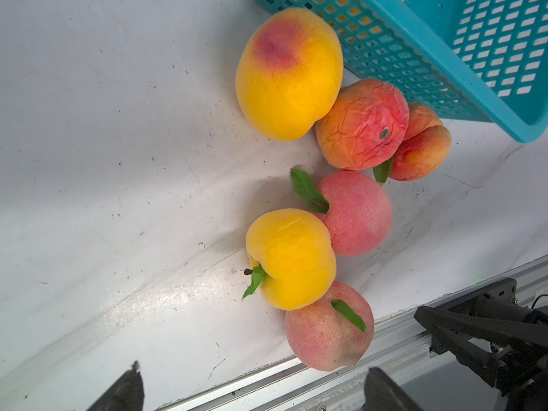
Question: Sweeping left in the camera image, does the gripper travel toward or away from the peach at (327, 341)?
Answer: Away from

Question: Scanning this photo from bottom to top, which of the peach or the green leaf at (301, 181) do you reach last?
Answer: The green leaf

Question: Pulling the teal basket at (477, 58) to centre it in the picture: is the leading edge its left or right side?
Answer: Left

